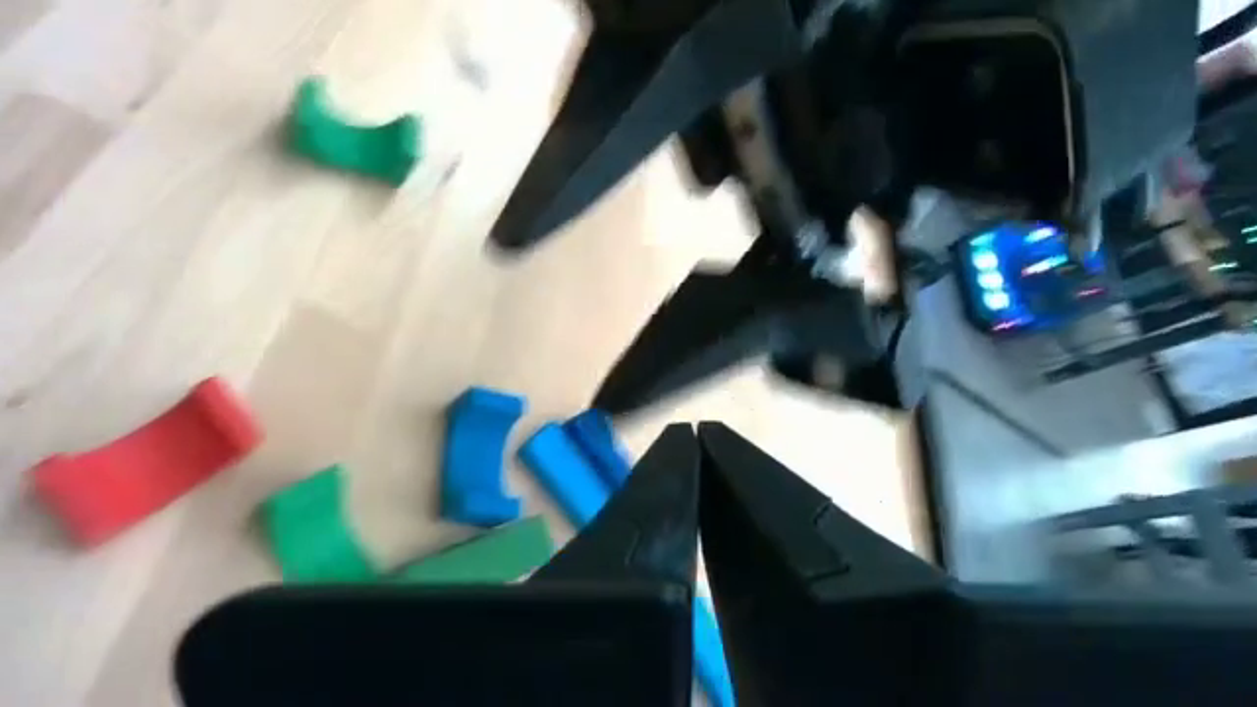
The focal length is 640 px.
To pick up the red arch, how wide is it across, in mm? Answer: Approx. 30 millimeters
Report the depth value at the red arch. Answer in mm. Answer: Approx. 230 millimeters
